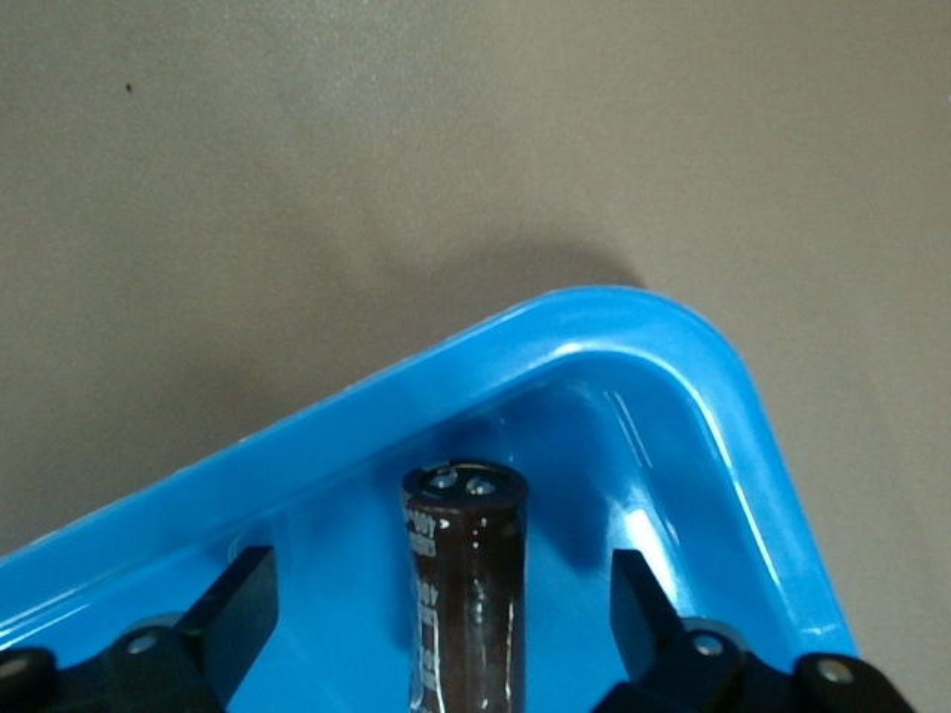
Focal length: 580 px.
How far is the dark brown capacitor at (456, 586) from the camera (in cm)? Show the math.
Actual span ≈ 2.5 cm
Edges: (413, 586), (523, 586)
Span in pixels = 523 - 413 = 110 px
Depth = focal length × actual span / span in pixels = 580 × 2.5 / 110 = 13.2 cm
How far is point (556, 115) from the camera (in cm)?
13.4
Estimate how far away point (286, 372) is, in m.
0.142
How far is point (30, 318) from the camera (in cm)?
13.7
